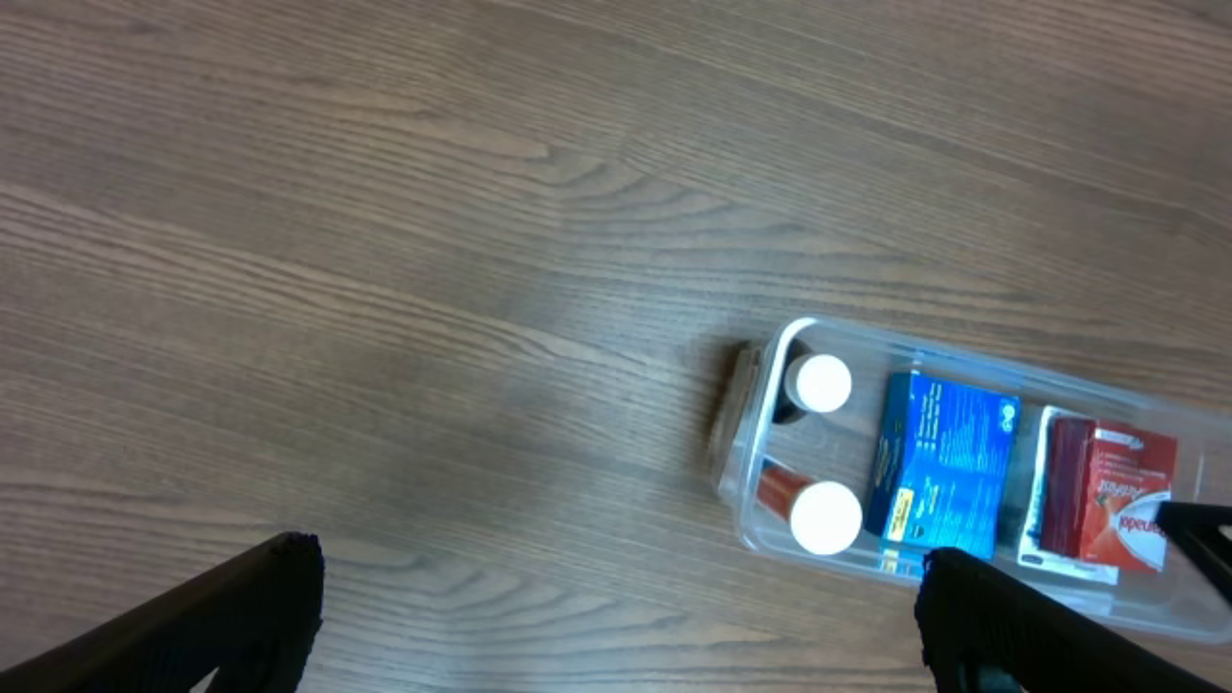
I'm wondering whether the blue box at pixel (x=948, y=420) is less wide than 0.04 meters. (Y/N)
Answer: N
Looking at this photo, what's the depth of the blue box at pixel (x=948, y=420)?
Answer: 0.411 meters
